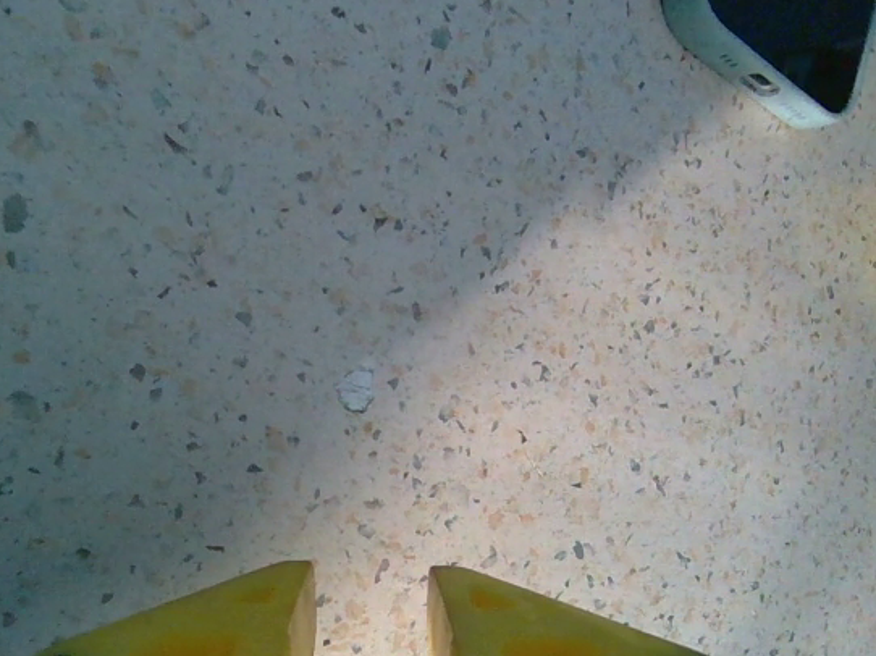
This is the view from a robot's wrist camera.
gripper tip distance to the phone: 17.5 cm
